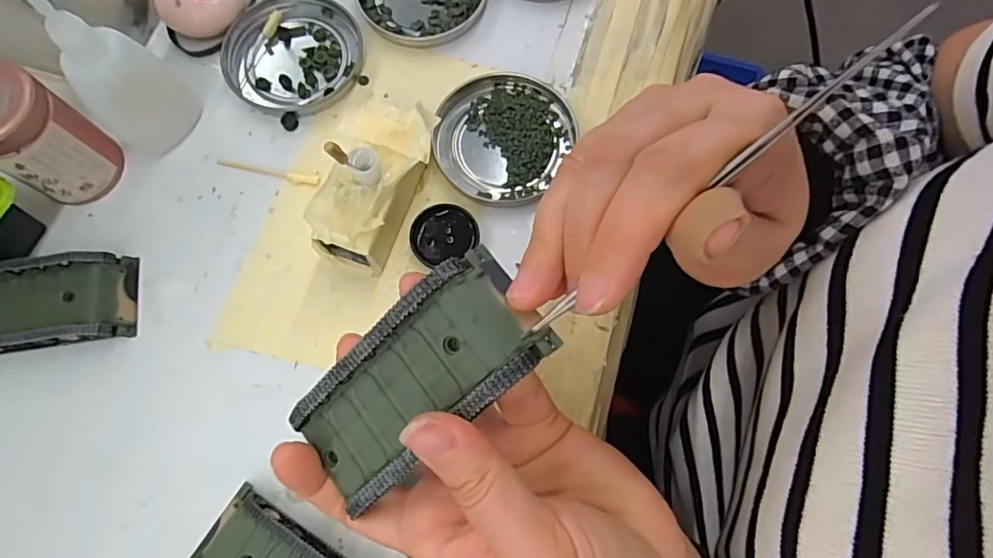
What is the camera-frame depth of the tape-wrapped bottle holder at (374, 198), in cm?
27.8
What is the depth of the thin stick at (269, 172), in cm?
30.3
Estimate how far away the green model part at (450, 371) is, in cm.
18.3
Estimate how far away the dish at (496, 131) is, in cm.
30.7
